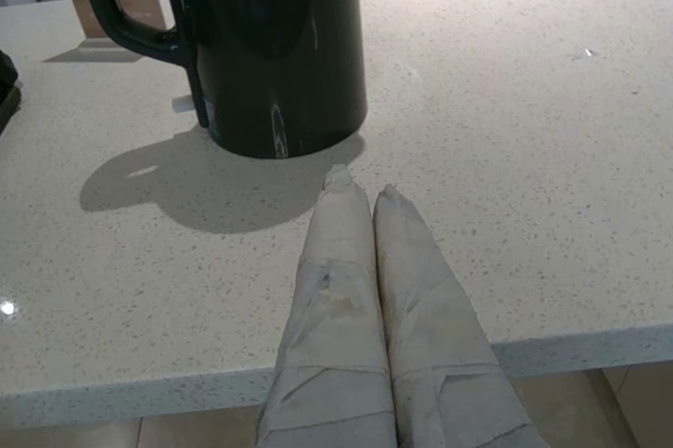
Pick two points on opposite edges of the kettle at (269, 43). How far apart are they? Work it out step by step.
Real size ~ 18.1 cm
Endpoints: (115, 43), (362, 43)
Size in the image = 362 - 115 = 247 px
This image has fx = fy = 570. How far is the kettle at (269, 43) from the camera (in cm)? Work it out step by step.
Depth = focal length * real size / size in the image = 570 * 18.1 / 247 = 41.8 cm
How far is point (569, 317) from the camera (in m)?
0.32
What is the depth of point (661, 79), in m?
0.48
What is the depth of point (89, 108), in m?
0.53
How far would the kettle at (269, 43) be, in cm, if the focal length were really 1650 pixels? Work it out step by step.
Depth = focal length * real size / size in the image = 1650 * 18.1 / 247 = 120.9 cm
